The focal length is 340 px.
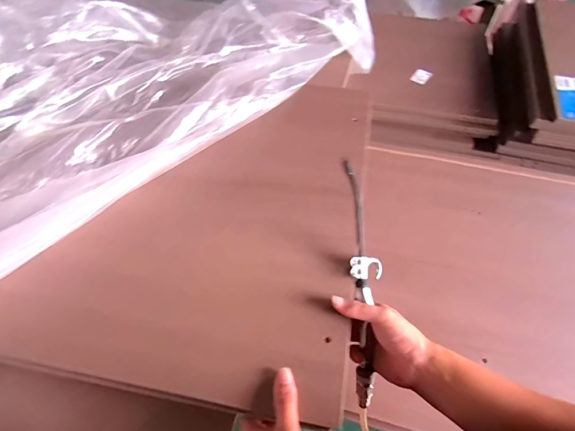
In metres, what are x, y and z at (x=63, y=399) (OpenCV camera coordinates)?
(-0.265, 0.218, 0.402)

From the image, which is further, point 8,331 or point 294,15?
point 294,15

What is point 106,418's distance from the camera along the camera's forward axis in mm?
397

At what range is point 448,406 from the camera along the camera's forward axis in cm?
37.3

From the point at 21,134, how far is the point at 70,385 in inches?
16.48

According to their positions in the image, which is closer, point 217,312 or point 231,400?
point 231,400

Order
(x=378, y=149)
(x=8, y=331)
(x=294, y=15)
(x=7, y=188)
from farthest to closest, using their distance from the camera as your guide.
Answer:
1. (x=378, y=149)
2. (x=294, y=15)
3. (x=7, y=188)
4. (x=8, y=331)

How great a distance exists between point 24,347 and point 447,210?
0.745m

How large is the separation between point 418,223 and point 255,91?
0.422 m

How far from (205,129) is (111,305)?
0.304m

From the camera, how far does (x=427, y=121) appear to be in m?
1.003

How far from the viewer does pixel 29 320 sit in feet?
1.371

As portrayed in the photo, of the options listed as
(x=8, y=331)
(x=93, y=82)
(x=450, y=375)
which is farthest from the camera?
(x=93, y=82)

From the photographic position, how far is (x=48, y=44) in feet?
2.279

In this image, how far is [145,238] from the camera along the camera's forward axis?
0.500 metres

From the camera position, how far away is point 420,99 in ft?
3.779

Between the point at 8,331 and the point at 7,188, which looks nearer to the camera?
the point at 8,331

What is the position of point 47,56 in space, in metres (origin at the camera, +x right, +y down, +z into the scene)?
(-0.499, -0.332, 0.705)

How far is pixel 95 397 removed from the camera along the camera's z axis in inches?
15.82

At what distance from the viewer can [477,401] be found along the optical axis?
1.177ft

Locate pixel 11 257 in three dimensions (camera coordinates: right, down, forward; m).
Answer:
(-0.346, 0.053, 0.424)

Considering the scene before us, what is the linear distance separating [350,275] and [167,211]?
29.4 centimetres

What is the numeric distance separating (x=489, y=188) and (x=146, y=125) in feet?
2.315
